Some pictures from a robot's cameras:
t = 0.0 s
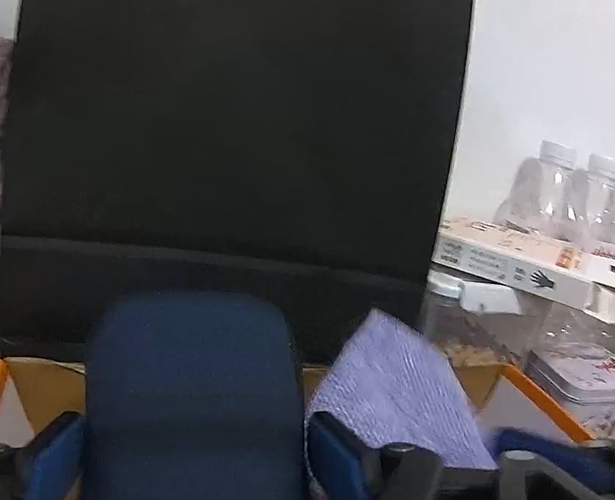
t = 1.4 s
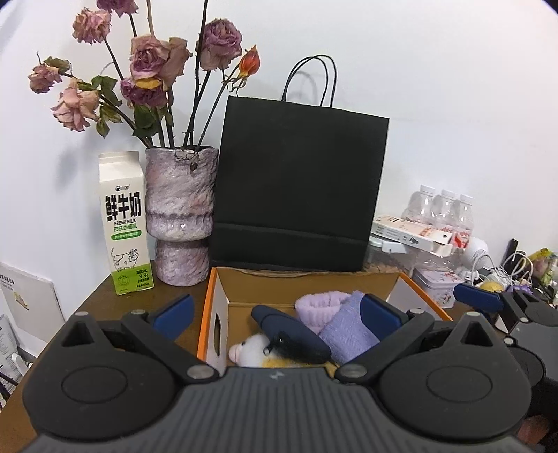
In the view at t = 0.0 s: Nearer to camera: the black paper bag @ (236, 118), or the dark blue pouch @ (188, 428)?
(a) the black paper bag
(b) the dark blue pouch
b
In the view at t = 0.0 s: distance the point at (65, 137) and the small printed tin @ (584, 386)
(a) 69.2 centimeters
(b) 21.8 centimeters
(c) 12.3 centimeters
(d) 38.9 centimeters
d
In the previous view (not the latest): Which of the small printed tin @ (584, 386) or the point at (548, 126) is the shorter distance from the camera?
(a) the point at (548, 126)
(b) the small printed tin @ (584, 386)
b
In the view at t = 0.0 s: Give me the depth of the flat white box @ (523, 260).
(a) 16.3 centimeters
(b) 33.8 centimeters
b
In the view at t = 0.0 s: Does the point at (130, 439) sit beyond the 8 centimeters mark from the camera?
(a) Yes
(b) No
a
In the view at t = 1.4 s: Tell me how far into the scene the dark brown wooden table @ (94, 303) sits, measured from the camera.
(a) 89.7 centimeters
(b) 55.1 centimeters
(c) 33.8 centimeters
c
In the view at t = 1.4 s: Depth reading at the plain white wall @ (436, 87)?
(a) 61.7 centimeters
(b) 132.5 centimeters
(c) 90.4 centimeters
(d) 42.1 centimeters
d
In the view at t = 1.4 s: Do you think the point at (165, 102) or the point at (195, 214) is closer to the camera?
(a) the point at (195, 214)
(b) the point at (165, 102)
b
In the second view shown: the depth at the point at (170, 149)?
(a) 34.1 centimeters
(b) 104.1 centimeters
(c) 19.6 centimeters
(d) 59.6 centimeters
a
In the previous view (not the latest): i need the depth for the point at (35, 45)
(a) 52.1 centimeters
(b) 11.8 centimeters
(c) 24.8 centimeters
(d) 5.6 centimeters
c
